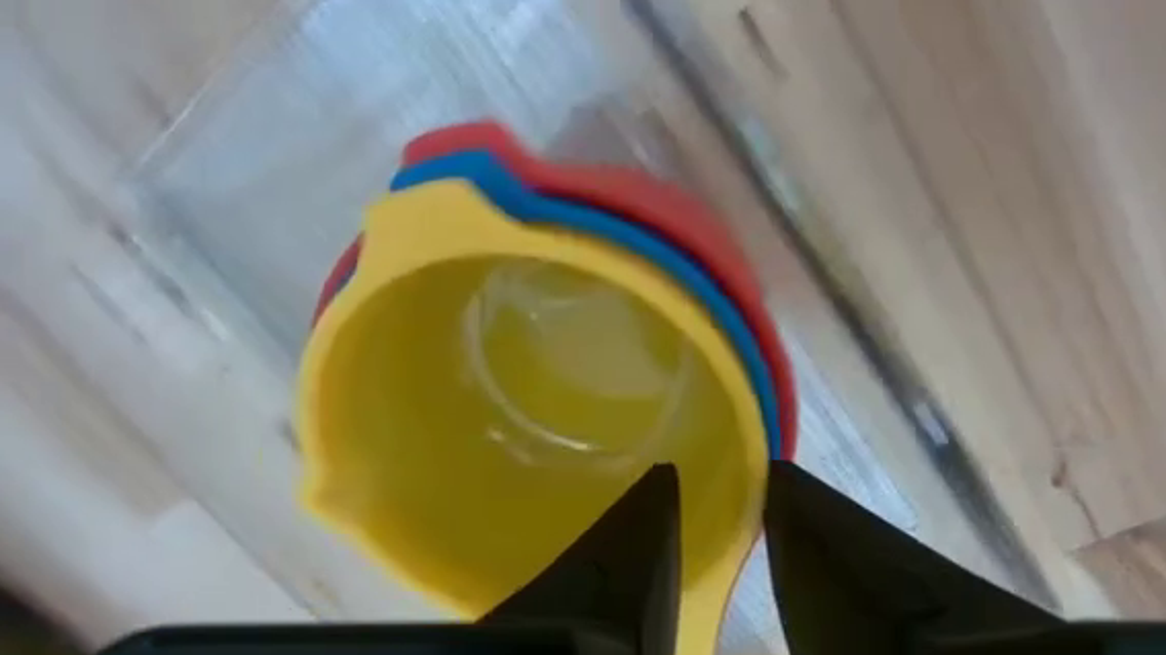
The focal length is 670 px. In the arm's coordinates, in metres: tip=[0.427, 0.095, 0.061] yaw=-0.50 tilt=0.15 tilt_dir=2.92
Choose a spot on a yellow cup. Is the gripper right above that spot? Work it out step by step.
Yellow cup: pixel (522, 370)
Spot straight below the gripper: (723, 465)
Error right in the picture ≈ -0.046 m
Error up in the picture ≈ 0.005 m
Picture right, in the arm's axes = (cos(yaw), sin(yaw)) = (cos(-0.50), sin(-0.50)) = (0.878, -0.479)
Picture up, in the arm's axes = (-sin(yaw), cos(yaw)) = (0.479, 0.878)
Move = error right * picture right + error up * picture up = -0.046 * (0.878, -0.479) + 0.005 * (0.479, 0.878) = (-0.038, 0.026) m
Goal = tip + move = (0.427, 0.095) + (-0.038, 0.026) = (0.389, 0.121) m
Distance to move = sqrt((-0.038)^2 + 0.026^2) = 0.046 m
Lined up (within 0.02 m)? 0.046 >= 0.02, so no
